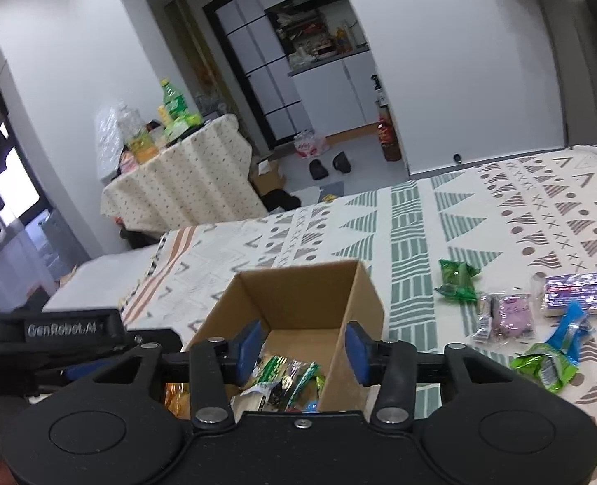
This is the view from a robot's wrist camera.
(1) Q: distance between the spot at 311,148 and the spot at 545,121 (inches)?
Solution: 73.8 in
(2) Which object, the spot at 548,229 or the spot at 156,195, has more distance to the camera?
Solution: The spot at 156,195
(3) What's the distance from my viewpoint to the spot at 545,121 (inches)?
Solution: 42.7 in
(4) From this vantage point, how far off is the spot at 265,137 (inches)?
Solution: 134.2 in
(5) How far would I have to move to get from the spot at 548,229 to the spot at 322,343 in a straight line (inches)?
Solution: 13.6 in
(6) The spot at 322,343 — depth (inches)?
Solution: 13.3 in
